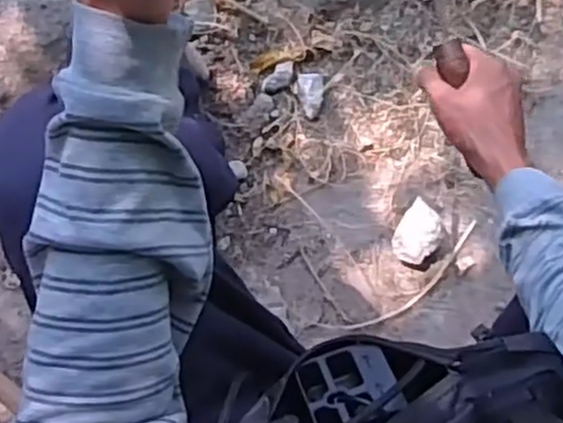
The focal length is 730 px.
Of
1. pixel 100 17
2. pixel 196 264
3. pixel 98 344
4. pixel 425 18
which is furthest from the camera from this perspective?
pixel 425 18

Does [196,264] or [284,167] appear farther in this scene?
[284,167]

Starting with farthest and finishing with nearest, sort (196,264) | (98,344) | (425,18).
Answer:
(425,18) > (196,264) > (98,344)

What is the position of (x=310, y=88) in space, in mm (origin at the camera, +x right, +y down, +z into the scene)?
(39, -163, 963)

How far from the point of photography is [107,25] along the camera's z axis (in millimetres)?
350

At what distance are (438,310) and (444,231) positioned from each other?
10.4 cm

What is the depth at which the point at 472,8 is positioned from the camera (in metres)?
0.940

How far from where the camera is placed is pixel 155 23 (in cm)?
35.9

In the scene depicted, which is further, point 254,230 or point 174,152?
point 254,230

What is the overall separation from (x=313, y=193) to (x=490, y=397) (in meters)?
0.553

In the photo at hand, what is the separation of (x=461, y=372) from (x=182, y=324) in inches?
7.01

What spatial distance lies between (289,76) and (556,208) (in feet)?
1.575

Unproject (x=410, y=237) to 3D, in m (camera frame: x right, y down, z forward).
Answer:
(0.163, 0.033, 0.926)

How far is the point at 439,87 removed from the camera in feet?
2.214

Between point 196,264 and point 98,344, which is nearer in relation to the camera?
point 98,344

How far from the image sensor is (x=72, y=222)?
0.374 meters

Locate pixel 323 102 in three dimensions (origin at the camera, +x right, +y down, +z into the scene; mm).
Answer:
(56, -144, 967)

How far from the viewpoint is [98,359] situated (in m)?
0.390

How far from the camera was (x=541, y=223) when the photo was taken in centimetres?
55.8

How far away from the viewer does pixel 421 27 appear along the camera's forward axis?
943mm

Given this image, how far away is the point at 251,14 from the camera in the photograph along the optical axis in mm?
955

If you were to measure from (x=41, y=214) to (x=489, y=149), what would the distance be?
1.320 ft

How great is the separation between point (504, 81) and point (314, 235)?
14.86 inches
